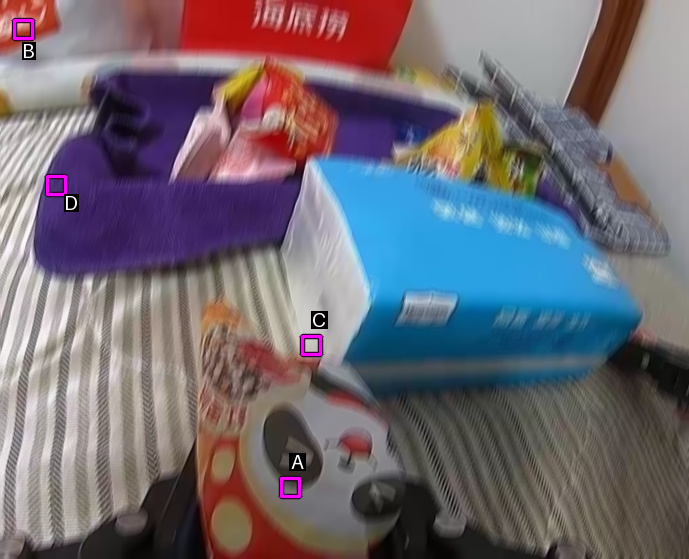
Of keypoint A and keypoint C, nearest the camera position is keypoint A.
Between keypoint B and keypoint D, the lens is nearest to keypoint D.
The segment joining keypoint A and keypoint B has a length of 15.8 in.
